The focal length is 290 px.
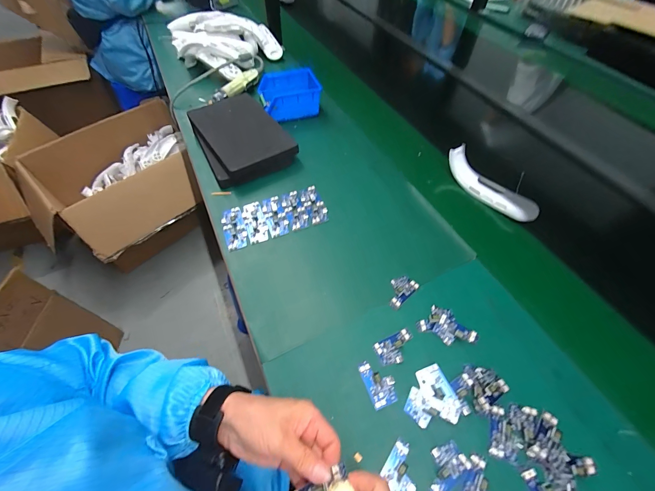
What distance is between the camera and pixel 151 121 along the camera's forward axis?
4.675 ft

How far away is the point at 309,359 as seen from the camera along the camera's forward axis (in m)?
0.40

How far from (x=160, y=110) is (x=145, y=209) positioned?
0.62 meters

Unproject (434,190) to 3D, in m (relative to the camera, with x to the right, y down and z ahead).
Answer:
(0.251, -0.128, 0.676)

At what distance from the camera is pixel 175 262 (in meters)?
1.38

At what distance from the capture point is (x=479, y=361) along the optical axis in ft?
1.30

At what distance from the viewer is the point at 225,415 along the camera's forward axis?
0.29m

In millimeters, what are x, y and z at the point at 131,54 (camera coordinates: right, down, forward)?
(-851, -826, 1253)

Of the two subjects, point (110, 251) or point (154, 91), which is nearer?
point (110, 251)

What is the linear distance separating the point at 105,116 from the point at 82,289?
0.83 metres

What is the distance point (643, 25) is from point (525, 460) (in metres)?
1.58

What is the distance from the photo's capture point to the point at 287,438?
27.3 centimetres

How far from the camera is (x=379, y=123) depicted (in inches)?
27.94

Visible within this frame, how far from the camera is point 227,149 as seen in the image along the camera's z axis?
0.58 m

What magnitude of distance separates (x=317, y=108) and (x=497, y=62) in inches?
50.06

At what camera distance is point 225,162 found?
0.56 meters

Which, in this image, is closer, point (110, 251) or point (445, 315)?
point (445, 315)

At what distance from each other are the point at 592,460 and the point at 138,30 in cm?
180.3

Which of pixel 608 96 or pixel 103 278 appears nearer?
pixel 608 96

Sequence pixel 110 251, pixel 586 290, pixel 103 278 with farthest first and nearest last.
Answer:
1. pixel 103 278
2. pixel 110 251
3. pixel 586 290

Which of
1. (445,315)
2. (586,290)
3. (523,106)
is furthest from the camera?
(523,106)

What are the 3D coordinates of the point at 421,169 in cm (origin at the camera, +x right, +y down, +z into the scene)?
(21.9, -17.8, 67.5)

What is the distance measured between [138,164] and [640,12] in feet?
6.89
